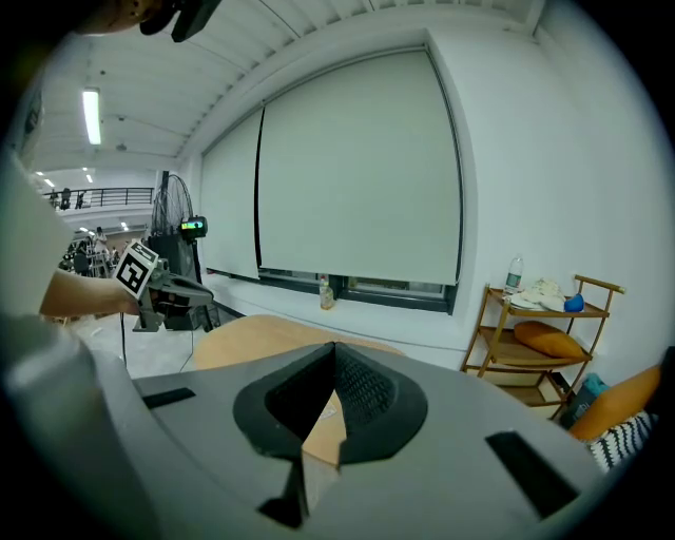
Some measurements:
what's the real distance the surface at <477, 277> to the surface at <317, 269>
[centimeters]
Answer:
107.9 cm
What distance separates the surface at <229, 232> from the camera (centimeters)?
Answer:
180.0 cm
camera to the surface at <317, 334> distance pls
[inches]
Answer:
29.0 in
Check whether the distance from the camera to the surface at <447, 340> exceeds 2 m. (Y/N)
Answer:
N
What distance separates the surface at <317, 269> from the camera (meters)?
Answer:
1.295 m
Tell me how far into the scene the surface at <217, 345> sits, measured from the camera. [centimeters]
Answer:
60.1 cm
